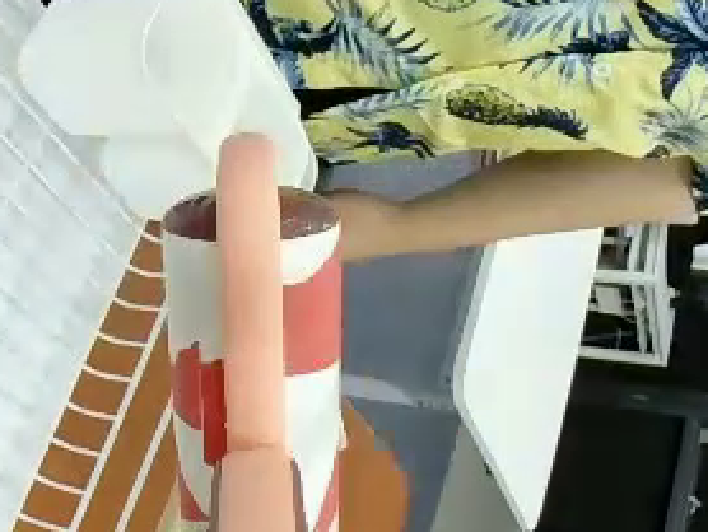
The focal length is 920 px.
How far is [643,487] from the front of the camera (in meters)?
4.848

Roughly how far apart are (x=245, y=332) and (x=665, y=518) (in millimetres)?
5028

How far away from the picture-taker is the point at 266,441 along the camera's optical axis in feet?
0.545

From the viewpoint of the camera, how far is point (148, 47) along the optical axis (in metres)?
0.424

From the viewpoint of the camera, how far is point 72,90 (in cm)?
44.4

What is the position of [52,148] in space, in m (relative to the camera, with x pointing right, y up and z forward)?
(-0.181, 0.073, 0.537)

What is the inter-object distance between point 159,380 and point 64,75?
270mm

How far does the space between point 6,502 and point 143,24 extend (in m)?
0.294

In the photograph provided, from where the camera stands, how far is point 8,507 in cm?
51.3

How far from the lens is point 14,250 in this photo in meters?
0.512

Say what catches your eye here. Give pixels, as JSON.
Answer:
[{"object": "drum", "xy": [309, 393]}, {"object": "handle", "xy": [248, 227]}]

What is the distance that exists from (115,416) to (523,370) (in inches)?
34.27

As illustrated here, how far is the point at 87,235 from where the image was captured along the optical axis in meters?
0.571

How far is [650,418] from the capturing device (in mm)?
5055

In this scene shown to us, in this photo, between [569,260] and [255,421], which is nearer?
[255,421]

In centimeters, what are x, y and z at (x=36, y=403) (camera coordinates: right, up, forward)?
(-19.2, -8.2, 53.3)
